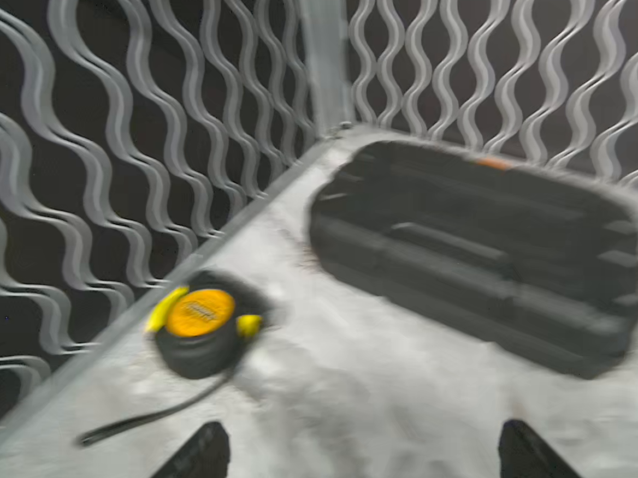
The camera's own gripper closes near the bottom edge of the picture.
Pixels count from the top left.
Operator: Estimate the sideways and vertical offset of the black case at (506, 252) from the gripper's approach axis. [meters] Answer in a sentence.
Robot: It's 0.099 meters right and 0.035 meters down in the gripper's frame.
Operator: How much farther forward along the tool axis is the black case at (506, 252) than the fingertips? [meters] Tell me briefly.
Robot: The black case at (506, 252): 0.163 meters.
